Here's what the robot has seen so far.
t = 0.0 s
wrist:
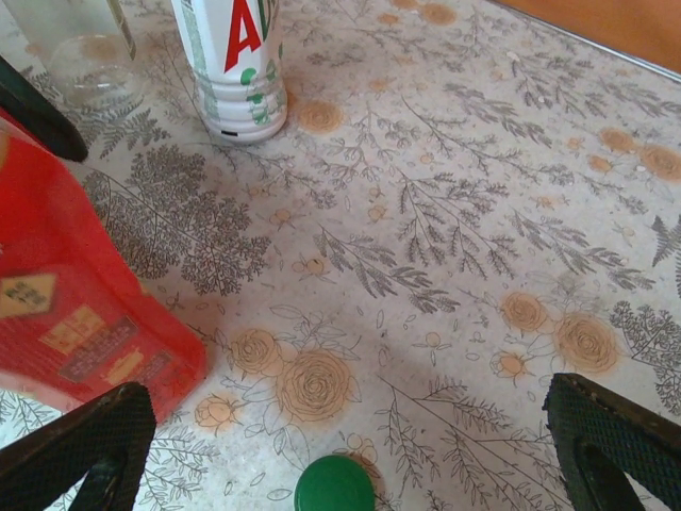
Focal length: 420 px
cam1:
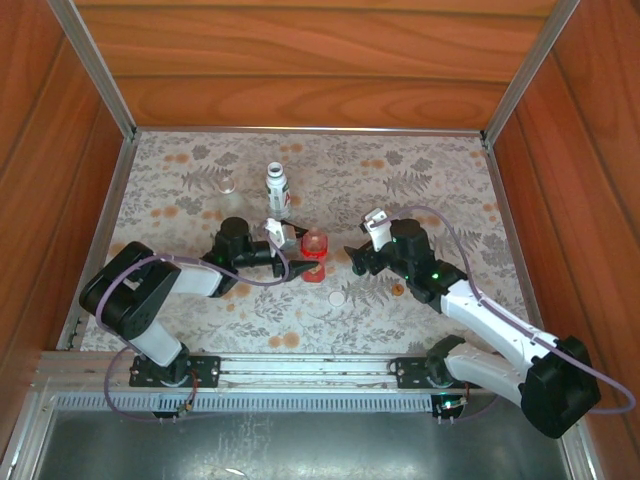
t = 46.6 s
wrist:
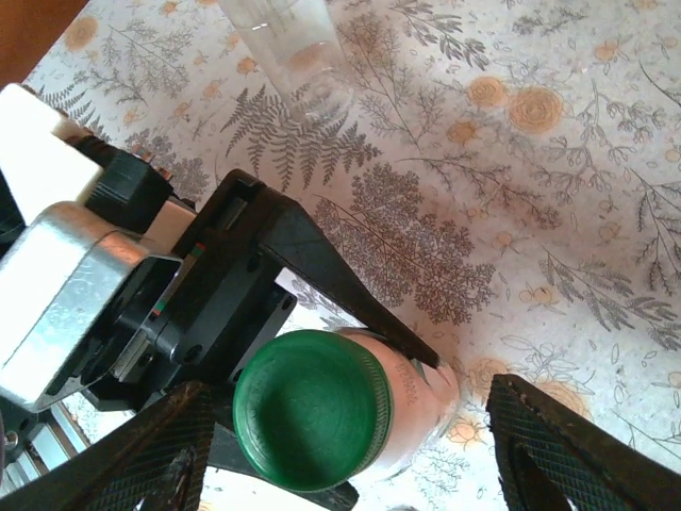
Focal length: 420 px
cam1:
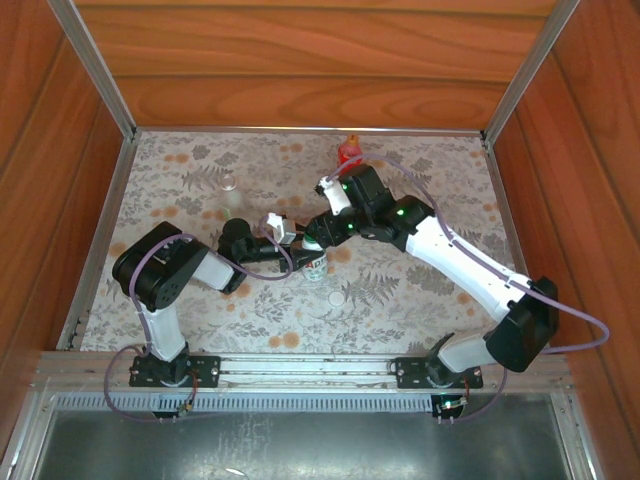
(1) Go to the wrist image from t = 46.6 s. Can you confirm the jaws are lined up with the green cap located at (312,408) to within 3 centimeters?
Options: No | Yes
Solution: Yes
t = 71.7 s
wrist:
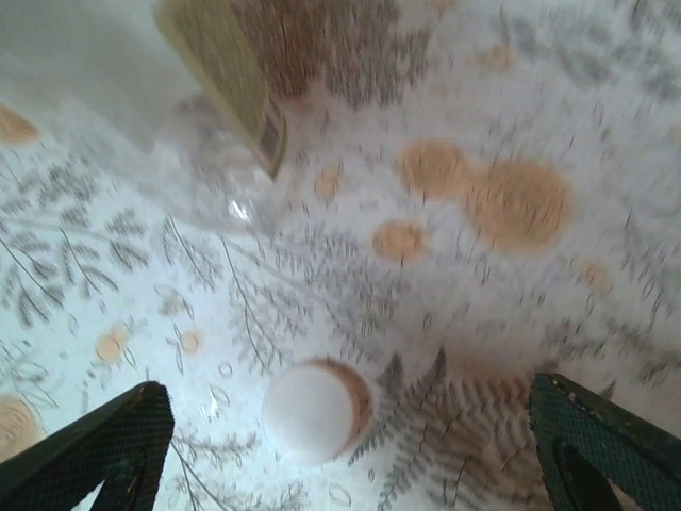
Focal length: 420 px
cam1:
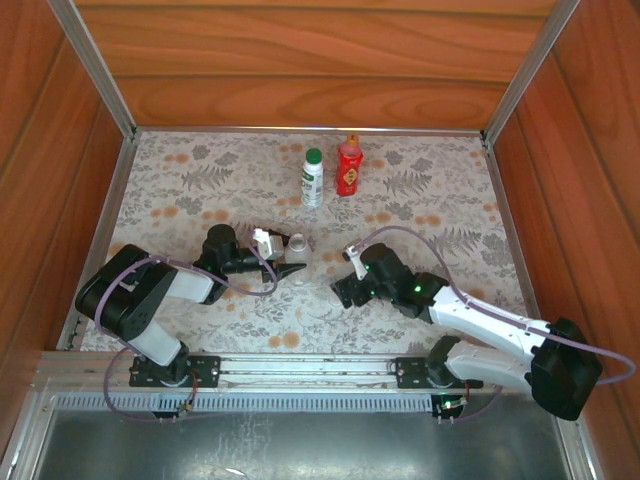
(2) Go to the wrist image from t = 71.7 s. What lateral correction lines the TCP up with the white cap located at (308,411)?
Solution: 1.6 centimeters to the left
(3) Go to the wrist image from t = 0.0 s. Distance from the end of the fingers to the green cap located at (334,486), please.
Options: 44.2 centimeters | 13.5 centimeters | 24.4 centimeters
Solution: 13.5 centimeters
